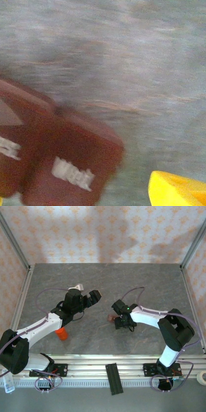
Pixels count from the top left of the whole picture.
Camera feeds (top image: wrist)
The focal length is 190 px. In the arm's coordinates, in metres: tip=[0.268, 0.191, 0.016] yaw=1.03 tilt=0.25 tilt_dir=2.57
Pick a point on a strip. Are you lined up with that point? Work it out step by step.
Strip: pixel (20, 154)
Where the gripper would land: (77, 180)
Offset right in the image ≈ -0.019 m
Offset up in the image ≈ 0.025 m
Image right, in the arm's axes = (cos(yaw), sin(yaw)) = (cos(1.03), sin(1.03)) = (0.515, 0.857)
Image up, in the arm's axes = (-sin(yaw), cos(yaw)) = (-0.857, 0.515)
Move = offset right · image right + offset up · image up = -0.019 · (0.515, 0.857) + 0.025 · (-0.857, 0.515) = (-0.031, -0.003) m
Goal = tip + move = (0.268, 0.191) + (-0.031, -0.003) = (0.237, 0.188) m
Distance to move = √((-0.031)² + (-0.003)²) = 0.031 m
Lined up (within 0.02 m)? 0.031 ≥ 0.02, so no
